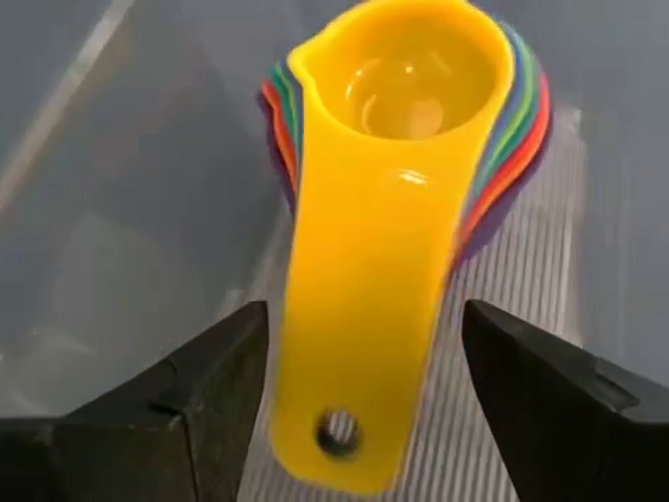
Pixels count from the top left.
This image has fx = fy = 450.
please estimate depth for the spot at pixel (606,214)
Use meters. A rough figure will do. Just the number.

0.17

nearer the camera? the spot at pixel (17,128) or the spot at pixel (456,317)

spot at pixel (456,317)

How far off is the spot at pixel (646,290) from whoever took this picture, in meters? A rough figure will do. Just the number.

0.16

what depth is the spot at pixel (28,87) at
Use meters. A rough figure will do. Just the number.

0.19

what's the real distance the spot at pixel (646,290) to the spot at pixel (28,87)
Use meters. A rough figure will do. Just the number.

0.26

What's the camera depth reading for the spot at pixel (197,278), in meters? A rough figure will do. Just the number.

0.17

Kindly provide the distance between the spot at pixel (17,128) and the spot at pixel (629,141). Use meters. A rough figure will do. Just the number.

0.25

